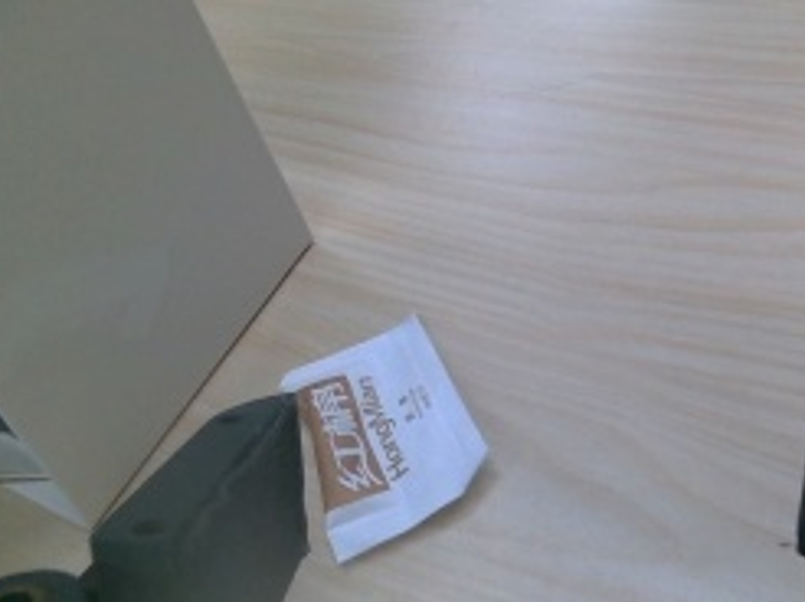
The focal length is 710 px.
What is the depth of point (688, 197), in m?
0.249
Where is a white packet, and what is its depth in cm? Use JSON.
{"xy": [391, 430], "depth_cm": 21.6}
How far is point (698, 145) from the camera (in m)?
0.263
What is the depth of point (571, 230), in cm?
25.0
